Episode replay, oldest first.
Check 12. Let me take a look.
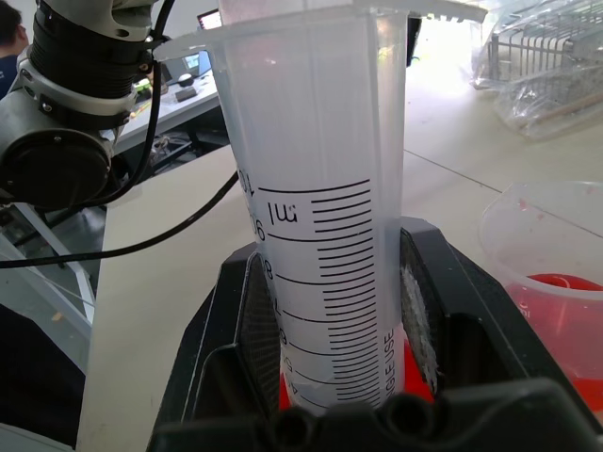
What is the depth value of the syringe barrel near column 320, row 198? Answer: 6.8 centimetres
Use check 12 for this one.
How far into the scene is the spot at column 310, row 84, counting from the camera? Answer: 6.2 centimetres
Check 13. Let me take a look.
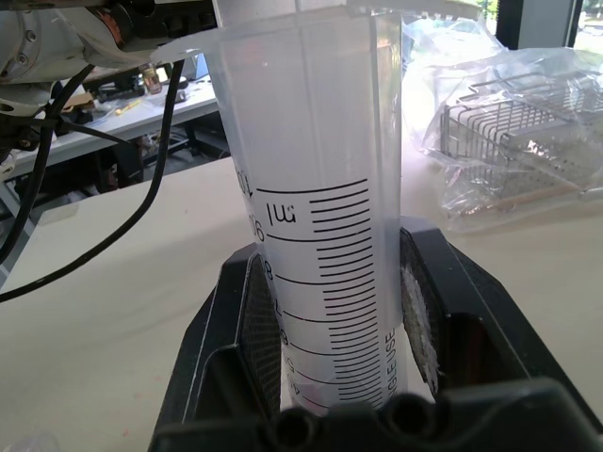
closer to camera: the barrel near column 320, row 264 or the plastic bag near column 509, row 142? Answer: the barrel
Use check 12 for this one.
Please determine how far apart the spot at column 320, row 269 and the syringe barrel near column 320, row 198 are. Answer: 1.5 centimetres
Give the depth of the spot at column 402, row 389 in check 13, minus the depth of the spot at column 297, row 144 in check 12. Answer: 3.9 centimetres
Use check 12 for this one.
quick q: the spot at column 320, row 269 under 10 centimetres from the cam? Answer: yes
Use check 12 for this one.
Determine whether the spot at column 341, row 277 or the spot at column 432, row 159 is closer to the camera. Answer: the spot at column 341, row 277
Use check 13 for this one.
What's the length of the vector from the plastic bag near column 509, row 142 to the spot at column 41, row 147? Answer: 37.0 centimetres
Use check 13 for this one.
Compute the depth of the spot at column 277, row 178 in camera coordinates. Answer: 6.9 centimetres
